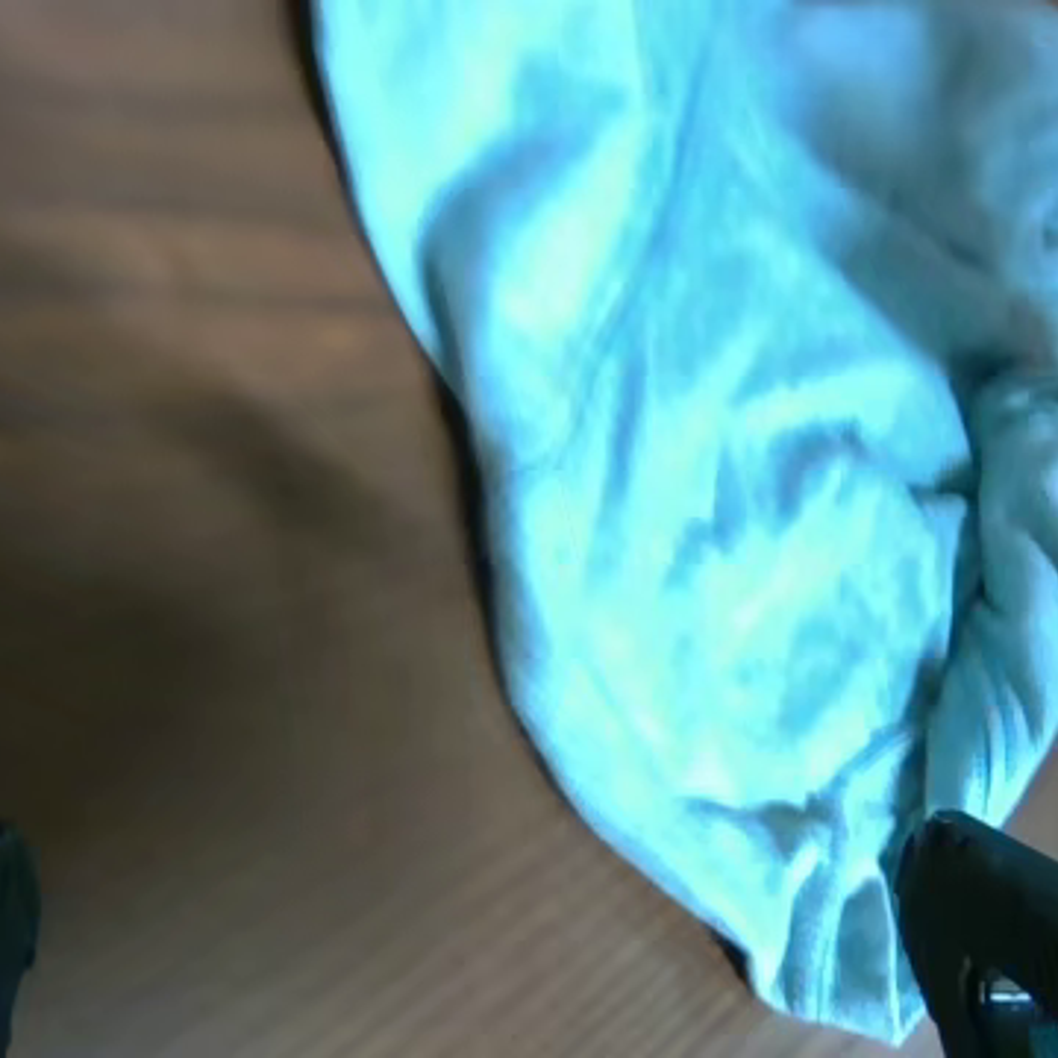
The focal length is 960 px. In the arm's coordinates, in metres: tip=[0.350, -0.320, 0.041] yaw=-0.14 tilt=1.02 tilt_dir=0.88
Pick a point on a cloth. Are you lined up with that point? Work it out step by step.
Cloth: pixel (742, 216)
Where the gripper would land, going straight down: (227, 871)
Offset right in the picture ≈ 0.130 m
Offset up in the picture ≈ 0.172 m
Picture right, in the arm's axes = (cos(yaw), sin(yaw)) = (cos(-0.14), sin(-0.14)) = (0.990, -0.140)
Picture up, in the arm's axes = (-sin(yaw), cos(yaw)) = (0.140, 0.990)
Move = offset right × picture right + offset up × picture up = 0.130 × (0.990, -0.140) + 0.172 × (0.140, 0.990) = (0.153, 0.152) m
Target = tip + move = (0.350, -0.320) + (0.153, 0.152) = (0.503, -0.168) m
Distance to move = √(0.153² + 0.152²) = 0.216 m
Lined up (within 0.02 m)? 0.216 ≥ 0.02, so no
